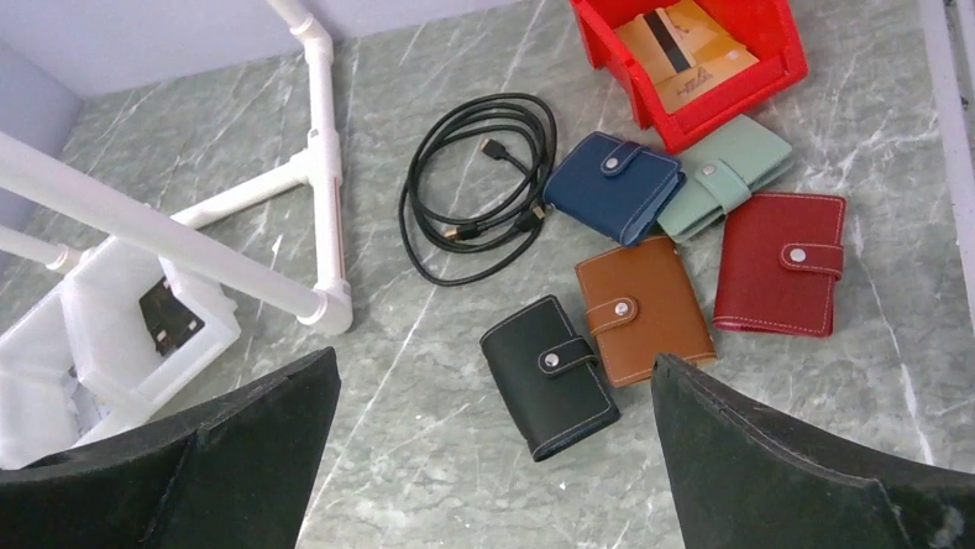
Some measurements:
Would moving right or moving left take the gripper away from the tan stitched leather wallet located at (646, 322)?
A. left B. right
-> A. left
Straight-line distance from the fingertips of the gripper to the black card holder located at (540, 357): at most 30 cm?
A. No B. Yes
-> B. Yes
